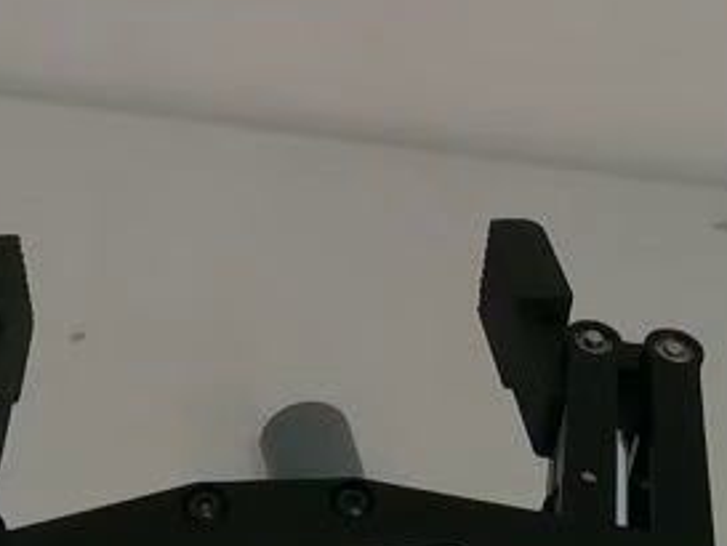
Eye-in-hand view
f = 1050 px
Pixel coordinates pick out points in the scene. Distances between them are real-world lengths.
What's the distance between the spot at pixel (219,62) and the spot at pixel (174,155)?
6.1 cm
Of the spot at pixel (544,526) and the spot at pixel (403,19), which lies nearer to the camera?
the spot at pixel (544,526)
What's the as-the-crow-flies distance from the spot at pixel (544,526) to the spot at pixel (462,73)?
39.1 cm
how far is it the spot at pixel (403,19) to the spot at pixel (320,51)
4.2 cm
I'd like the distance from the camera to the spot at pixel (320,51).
49.0 cm
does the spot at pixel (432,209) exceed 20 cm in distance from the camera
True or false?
true
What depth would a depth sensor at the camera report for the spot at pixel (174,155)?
46.2 cm
